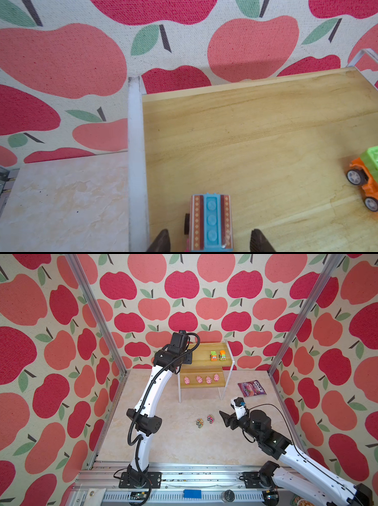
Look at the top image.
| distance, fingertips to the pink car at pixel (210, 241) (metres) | 0.002 |
